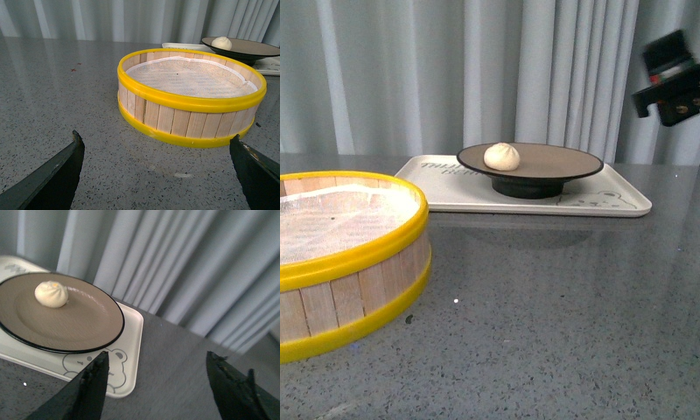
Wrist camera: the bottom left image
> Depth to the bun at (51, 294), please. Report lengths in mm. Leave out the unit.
317
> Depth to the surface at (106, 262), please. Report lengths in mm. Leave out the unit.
467
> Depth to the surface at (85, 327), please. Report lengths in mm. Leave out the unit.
342
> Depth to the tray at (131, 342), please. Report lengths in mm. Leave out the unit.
404
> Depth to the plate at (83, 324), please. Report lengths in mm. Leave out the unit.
348
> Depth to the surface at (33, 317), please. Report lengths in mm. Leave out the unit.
298
